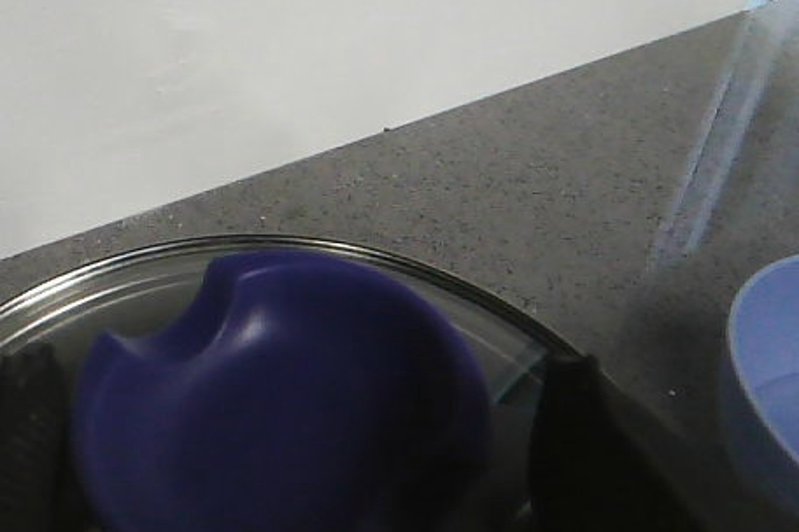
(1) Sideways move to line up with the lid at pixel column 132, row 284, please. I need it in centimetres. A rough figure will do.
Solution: 4 cm left
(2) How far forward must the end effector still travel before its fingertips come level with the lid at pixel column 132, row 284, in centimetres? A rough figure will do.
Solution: 9 cm
